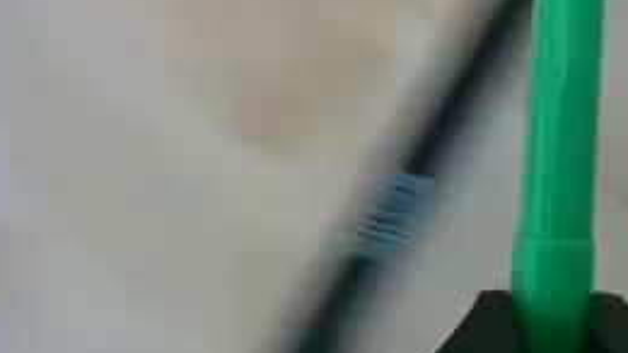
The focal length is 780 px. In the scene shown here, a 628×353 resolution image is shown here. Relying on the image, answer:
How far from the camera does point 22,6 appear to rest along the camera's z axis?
0.165 metres

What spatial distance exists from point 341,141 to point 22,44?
0.216ft

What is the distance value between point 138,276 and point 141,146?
2.5cm

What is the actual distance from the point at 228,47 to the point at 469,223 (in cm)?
5.6

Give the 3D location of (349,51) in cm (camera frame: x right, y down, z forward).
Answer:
(0.7, -2.3, 14.5)

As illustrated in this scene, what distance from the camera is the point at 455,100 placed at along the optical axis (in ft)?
0.453

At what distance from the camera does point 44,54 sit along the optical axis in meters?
0.164

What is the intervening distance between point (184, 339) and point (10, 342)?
0.036m

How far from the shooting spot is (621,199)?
0.129 metres

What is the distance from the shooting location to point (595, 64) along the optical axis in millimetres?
91

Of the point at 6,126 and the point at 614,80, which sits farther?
the point at 6,126

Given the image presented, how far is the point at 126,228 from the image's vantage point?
0.158 metres

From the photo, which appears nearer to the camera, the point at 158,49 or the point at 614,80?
the point at 614,80

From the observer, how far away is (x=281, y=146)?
0.487ft

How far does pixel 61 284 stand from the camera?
16.2 centimetres

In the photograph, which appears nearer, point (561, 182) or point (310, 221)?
point (561, 182)

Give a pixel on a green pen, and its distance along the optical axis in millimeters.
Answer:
(559, 37), 91 millimeters

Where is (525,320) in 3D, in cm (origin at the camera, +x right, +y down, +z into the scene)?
(2.5, 1.7, 9.1)
